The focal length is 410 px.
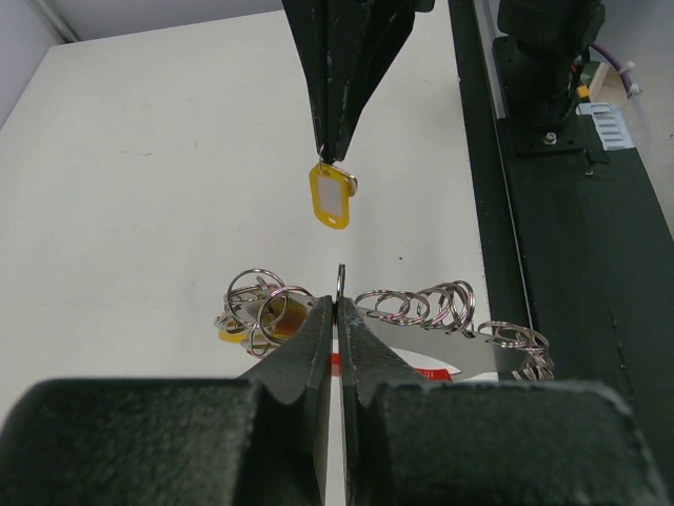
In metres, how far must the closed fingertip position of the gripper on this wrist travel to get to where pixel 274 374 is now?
0.069

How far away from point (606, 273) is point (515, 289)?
78mm

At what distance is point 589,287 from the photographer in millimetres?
362

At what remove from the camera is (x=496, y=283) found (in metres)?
0.386

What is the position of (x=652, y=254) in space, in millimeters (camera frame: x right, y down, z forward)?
(280, -4, 365)

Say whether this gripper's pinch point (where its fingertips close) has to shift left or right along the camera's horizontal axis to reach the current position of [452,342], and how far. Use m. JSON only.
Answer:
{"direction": "right", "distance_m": 0.047}

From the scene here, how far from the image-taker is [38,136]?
0.621 meters

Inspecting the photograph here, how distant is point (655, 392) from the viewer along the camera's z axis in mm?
314

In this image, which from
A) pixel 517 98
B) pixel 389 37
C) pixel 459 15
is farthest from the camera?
pixel 459 15

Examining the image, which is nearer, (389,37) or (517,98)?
(389,37)

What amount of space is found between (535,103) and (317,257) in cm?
29.7

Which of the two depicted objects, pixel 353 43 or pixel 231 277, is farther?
pixel 231 277

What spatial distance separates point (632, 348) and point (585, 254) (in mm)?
90

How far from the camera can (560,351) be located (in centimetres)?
34.1

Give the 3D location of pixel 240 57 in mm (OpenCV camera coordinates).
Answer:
(-151, -308, 626)

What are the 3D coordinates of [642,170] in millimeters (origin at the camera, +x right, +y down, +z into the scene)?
(302, -89, 407)

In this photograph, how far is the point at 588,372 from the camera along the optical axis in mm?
329

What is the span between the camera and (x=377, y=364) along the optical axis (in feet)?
0.288

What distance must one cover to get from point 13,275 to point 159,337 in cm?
23.4

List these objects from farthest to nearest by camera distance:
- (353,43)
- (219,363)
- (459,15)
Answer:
(459,15) → (219,363) → (353,43)

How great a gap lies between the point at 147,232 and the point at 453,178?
1.177 ft

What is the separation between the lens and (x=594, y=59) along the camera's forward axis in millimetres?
495

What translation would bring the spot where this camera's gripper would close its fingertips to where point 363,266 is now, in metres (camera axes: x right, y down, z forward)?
(0.026, -0.010, 0.267)

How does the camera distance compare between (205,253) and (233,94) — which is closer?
(205,253)

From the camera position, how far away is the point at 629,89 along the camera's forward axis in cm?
45.6

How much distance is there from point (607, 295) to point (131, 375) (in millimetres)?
446

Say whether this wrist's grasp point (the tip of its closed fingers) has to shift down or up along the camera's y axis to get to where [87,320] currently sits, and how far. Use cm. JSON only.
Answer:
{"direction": "down", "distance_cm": 4.9}
